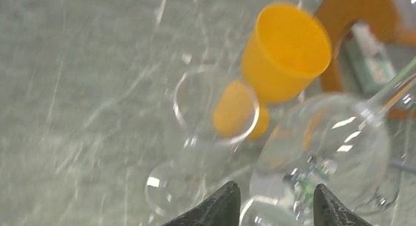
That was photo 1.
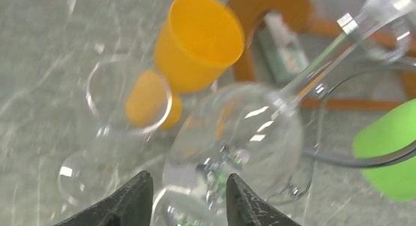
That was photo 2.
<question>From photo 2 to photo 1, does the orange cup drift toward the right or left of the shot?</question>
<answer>right</answer>
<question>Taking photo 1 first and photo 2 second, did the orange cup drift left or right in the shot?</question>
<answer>left</answer>
